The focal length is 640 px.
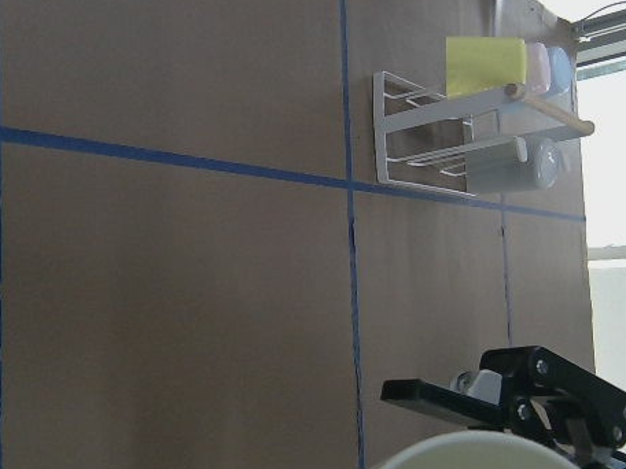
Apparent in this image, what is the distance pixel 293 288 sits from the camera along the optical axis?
0.63 metres

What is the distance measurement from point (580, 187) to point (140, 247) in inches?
42.20

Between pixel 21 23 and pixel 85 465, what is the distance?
31.3cm

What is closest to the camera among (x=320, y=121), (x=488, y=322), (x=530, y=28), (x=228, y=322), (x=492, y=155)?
(x=228, y=322)

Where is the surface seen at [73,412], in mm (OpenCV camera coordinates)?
(-169, 125, 440)

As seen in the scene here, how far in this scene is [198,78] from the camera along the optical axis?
0.56 meters

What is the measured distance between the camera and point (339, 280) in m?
0.69

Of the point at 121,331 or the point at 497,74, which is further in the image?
the point at 497,74

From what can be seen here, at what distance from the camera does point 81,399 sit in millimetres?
445

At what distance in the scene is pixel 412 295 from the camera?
797 millimetres

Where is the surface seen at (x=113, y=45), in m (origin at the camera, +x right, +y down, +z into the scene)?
(-0.154, -0.146, 0.491)

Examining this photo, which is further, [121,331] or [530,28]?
[530,28]

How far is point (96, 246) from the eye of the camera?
0.47 meters

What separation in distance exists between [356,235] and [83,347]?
1.154 feet

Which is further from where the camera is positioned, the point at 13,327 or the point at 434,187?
the point at 434,187

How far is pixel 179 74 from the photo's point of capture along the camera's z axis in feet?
1.77

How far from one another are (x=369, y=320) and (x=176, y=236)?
0.28 metres

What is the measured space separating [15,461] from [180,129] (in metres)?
0.28

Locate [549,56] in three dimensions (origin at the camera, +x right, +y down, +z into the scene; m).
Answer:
(0.281, -0.211, 0.777)

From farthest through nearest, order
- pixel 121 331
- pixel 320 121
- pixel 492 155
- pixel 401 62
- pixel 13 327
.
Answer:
pixel 401 62
pixel 492 155
pixel 320 121
pixel 121 331
pixel 13 327

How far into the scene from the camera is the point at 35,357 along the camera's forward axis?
1.385 ft

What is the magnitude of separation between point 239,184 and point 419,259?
0.32 metres

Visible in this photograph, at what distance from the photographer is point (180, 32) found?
54.4cm
